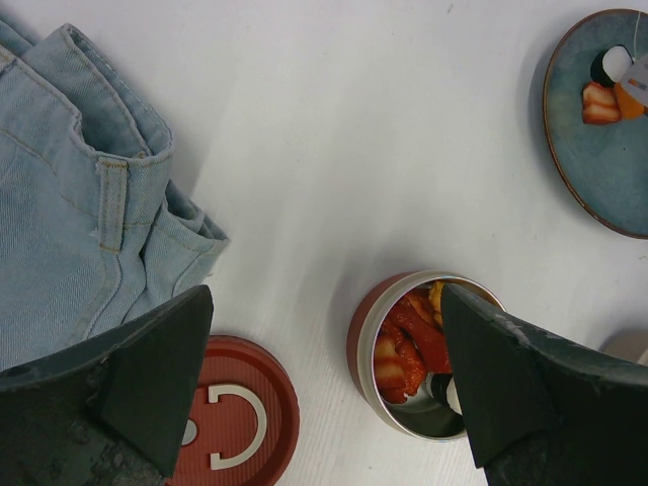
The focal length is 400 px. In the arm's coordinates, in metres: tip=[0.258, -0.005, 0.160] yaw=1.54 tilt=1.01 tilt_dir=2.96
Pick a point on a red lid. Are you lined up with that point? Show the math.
Red lid: at (239, 442)
Going straight down, the gripper lands at: (278, 289)
Offset right in the image ~ -0.027 m
Offset up in the image ~ -0.101 m
Image right, in the arm's axes = (cos(yaw), sin(yaw)) = (cos(1.54), sin(1.54)) = (0.031, 1.000)
Image up, in the arm's axes = (-sin(yaw), cos(yaw)) = (-1.000, 0.031)
Move = offset right * image right + offset up * image up = -0.027 * (0.031, 1.000) + (-0.101) * (-1.000, 0.031) = (0.100, -0.030) m
Goal = tip + move = (0.258, -0.005) + (0.100, -0.030) = (0.358, -0.035) m
Distance to move = sqrt(0.100**2 + (-0.030)**2) = 0.104 m
Lined up (within 0.02 m)? 0.104 >= 0.02, so no
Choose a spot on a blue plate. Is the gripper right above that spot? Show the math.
Blue plate: at (601, 161)
Going straight down, the gripper lands at: (278, 289)
Offset right in the image ~ 0.297 m
Offset up in the image ~ 0.116 m
Image right, in the arm's axes = (cos(yaw), sin(yaw)) = (cos(1.54), sin(1.54)) = (0.031, 1.000)
Image up, in the arm's axes = (-sin(yaw), cos(yaw)) = (-1.000, 0.031)
Move = offset right * image right + offset up * image up = 0.297 * (0.031, 1.000) + 0.116 * (-1.000, 0.031) = (-0.107, 0.301) m
Goal = tip + move = (0.258, -0.005) + (-0.107, 0.301) = (0.151, 0.296) m
Distance to move = sqrt((-0.107)**2 + 0.301**2) = 0.319 m
Lined up (within 0.02 m)? 0.319 >= 0.02, so no
